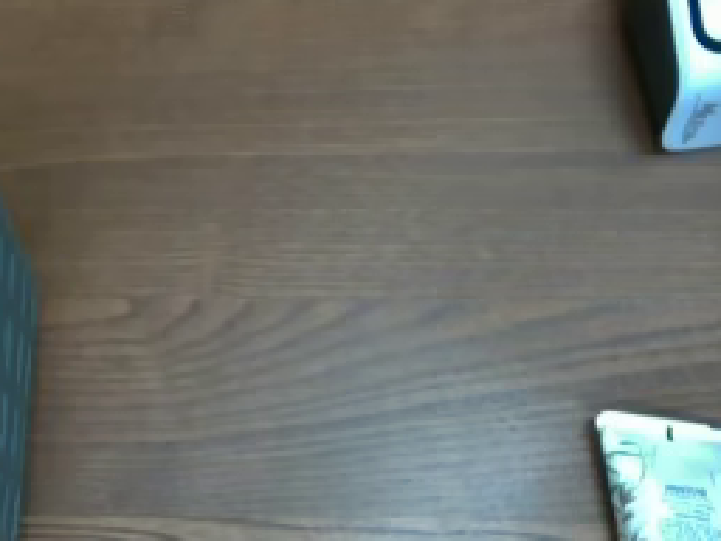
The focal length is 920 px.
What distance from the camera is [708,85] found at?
1.648 ft

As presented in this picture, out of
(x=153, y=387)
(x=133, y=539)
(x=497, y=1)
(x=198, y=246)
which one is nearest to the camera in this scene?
(x=133, y=539)

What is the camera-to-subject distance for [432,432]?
0.49m

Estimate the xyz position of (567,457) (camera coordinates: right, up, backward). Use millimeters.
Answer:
(107, -99, -486)

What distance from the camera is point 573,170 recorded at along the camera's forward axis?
21.57 inches

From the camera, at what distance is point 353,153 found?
54.8 centimetres

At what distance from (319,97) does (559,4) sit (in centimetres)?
15.8

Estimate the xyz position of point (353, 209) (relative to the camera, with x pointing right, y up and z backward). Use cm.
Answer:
(-0.6, 3.4, -53.5)

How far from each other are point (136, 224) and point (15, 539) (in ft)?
0.63

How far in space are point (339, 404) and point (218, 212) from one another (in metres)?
0.13

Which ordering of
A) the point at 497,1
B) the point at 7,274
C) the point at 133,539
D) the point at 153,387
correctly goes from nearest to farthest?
the point at 7,274
the point at 133,539
the point at 153,387
the point at 497,1

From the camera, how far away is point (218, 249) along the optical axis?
0.52m

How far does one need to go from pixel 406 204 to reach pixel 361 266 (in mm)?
46

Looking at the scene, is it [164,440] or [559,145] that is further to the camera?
[559,145]

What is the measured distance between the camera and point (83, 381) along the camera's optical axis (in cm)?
49.1

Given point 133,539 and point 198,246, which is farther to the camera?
point 198,246

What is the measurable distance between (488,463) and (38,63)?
0.36m

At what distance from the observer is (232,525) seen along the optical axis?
18.34 inches

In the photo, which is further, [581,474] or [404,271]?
[404,271]

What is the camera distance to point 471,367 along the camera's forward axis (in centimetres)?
50.2

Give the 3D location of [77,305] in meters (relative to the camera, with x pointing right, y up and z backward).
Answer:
(-0.161, -0.020, -0.507)

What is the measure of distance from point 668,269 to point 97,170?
33.1 centimetres

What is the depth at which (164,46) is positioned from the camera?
571 mm
